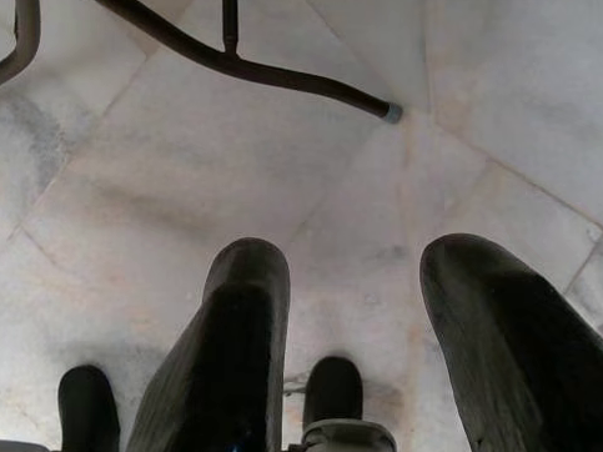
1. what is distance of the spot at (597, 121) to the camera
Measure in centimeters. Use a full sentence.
Measured from the camera, the spot at (597, 121) is 66.0 cm away.
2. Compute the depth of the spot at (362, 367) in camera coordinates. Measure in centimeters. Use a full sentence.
The spot at (362, 367) has a depth from the camera of 62.3 cm.
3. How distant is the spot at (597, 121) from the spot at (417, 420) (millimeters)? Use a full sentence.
Measured in 3D, the distance from the spot at (417, 420) to the spot at (597, 121) is 443 mm.
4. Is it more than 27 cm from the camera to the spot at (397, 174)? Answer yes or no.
yes
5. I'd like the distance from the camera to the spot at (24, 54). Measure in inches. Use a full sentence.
The spot at (24, 54) appears at a camera distance of 20.7 in.
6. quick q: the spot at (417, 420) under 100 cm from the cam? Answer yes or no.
yes
